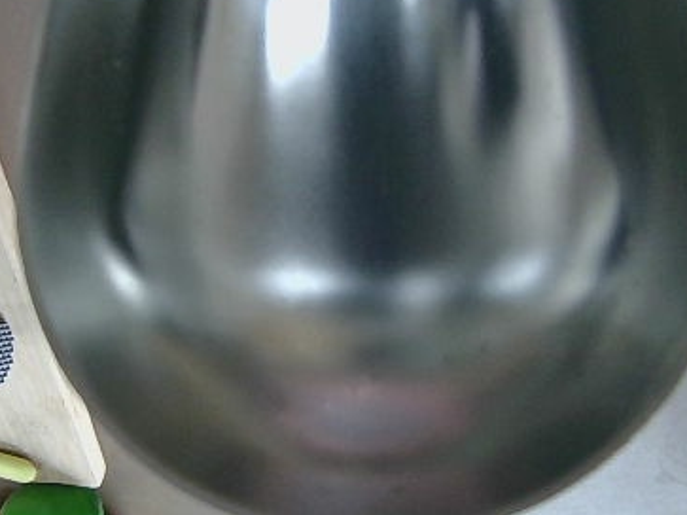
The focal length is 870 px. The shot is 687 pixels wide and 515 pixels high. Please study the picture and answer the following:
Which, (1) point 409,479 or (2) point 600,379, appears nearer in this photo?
(1) point 409,479

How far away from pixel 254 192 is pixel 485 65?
47mm

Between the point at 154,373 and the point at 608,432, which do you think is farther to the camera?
the point at 608,432

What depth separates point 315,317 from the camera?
0.144 metres

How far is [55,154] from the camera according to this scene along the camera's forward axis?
16.1 centimetres

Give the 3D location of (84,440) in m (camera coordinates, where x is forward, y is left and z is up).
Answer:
(0.496, 0.150, -0.106)

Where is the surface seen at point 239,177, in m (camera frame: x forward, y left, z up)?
(0.149, 0.018, 0.014)

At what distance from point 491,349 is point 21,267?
0.303m

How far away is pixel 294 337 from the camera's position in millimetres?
145

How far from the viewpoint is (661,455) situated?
1.572 feet

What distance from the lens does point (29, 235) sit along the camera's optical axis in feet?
0.535

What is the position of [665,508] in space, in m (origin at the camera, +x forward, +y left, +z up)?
(0.515, -0.185, -0.145)

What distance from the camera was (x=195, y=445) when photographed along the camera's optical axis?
144 mm

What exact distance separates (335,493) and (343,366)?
0.80 inches

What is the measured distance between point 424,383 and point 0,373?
0.326 m

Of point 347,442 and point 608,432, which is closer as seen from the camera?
point 347,442

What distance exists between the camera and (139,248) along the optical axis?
150 millimetres

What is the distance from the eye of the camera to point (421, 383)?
0.475 feet

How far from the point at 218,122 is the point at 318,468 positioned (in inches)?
2.40

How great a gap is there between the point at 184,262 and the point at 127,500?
465 millimetres

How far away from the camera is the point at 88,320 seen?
0.499ft
